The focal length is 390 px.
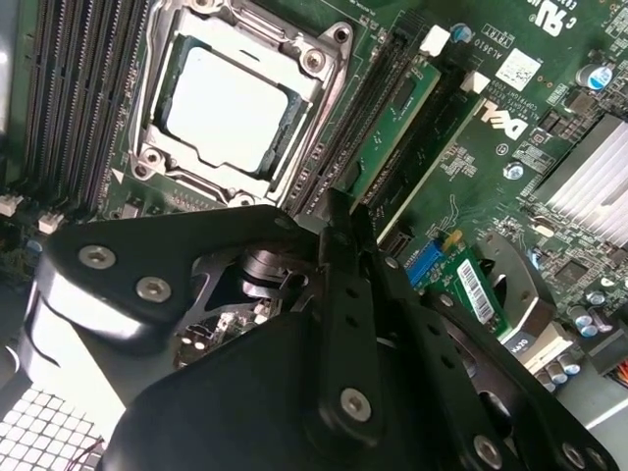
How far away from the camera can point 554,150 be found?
164 millimetres

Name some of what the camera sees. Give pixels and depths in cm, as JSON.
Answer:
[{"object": "processor socket", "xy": [231, 98], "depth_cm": 15.7}]

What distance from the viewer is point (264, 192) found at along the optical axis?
17.9cm

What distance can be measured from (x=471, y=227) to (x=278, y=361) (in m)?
0.14

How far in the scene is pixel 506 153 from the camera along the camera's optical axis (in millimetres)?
167

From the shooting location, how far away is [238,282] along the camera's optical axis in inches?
4.40

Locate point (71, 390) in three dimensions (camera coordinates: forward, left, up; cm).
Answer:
(7.6, 4.8, -3.1)

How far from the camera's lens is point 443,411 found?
0.234ft

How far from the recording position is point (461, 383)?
3.18 inches

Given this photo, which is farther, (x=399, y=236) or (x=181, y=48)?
(x=399, y=236)

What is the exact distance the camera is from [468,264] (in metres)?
0.16

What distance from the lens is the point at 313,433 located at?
6.3cm

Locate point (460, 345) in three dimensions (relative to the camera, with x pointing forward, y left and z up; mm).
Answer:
(110, -42, -32)

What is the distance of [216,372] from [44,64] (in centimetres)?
16.5

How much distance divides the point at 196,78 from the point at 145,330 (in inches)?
4.64

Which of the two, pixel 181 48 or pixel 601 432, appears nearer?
pixel 181 48

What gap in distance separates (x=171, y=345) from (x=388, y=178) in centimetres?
12.3

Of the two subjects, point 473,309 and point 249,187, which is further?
point 249,187
